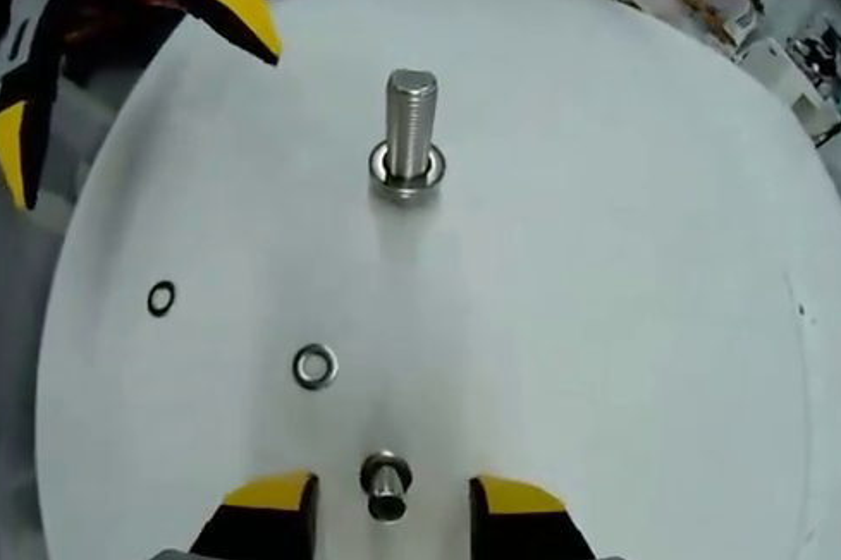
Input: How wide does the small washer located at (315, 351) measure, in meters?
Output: 0.019 meters
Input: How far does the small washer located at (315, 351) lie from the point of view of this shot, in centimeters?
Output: 15.4 centimeters
